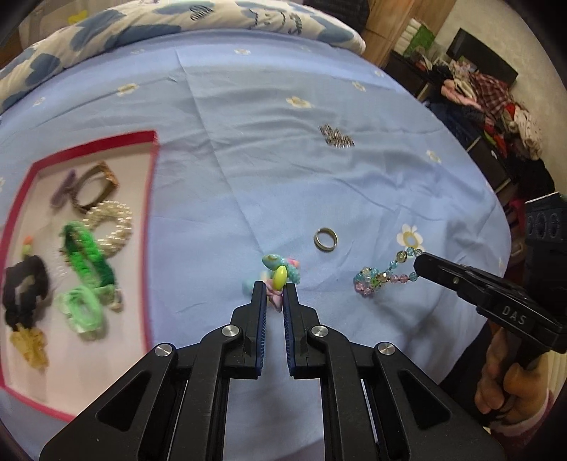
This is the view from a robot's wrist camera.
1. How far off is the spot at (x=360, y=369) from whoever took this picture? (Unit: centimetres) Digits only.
6.5
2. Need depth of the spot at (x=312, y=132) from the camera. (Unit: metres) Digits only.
0.305
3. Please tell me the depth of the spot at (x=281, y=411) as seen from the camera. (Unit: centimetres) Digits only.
12.0
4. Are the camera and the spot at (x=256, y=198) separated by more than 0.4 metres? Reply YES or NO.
NO
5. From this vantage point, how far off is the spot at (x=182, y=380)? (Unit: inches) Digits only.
2.5
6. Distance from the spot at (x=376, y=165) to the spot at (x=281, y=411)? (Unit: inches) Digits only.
12.9
